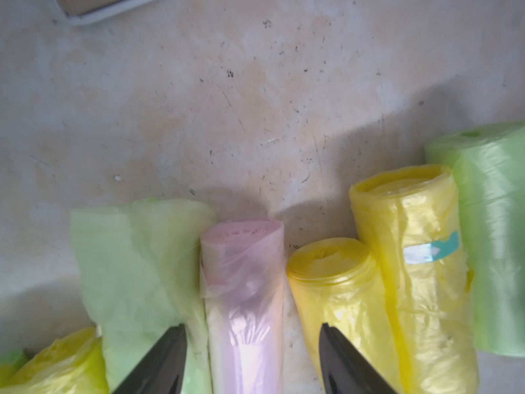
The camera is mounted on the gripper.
Q: how far is the hand from the pink roll located at (233, 320) at the finger tips
Report lengths in inches. Tell me briefly.
A: My estimate: 0.6 inches.
Q: I need the approach-axis distance from the fingertips to the green roll located at (491, 155). Report lengths in inches. Tell me briefly.
A: About 1.6 inches, forward only.
Q: Which way should you move, and how far in each direction, so you point directly at the green roll located at (491, 155) (inches)? Answer in a sentence.
A: The move is 4.5 inches to the right and 2.5 inches up.
